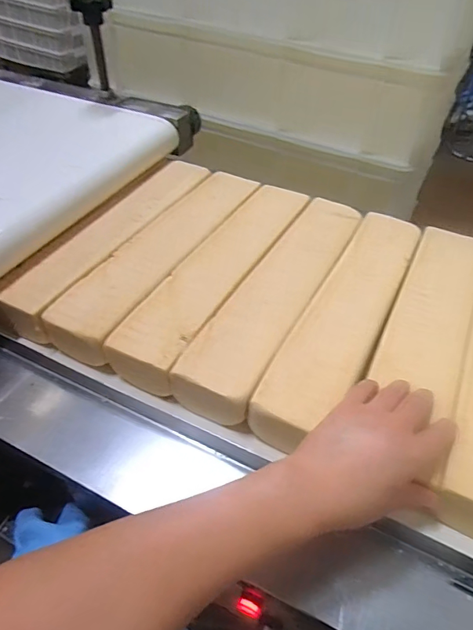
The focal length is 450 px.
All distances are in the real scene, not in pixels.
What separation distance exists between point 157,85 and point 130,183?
0.349 m

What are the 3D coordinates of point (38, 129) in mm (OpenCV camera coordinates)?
(-518, -485, 1174)

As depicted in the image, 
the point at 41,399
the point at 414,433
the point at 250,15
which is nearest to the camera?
the point at 414,433

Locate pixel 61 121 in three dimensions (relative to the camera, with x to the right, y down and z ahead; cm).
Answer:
(-46.4, -51.3, 118.8)

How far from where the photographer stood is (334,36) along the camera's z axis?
0.639 meters

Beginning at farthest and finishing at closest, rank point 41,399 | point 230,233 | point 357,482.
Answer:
point 230,233
point 41,399
point 357,482

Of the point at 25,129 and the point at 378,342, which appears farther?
the point at 25,129

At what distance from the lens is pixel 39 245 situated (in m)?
0.528

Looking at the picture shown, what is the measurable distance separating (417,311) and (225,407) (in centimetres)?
23.0

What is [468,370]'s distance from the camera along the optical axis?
0.421 meters

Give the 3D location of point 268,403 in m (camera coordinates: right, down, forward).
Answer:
(0.028, 0.076, 0.388)

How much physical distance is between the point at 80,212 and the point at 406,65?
487mm

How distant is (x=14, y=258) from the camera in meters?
0.500

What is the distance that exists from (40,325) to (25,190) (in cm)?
90.9

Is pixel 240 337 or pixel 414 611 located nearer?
pixel 414 611

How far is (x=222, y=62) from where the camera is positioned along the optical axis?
772mm

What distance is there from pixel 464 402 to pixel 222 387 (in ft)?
0.692

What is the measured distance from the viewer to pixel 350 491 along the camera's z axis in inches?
11.29

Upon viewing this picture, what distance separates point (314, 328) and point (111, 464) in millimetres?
231

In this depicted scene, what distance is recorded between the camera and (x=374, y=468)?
298 millimetres

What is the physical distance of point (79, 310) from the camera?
46.2 cm

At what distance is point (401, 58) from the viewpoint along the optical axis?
61.9 centimetres

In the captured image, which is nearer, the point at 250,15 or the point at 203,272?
the point at 203,272
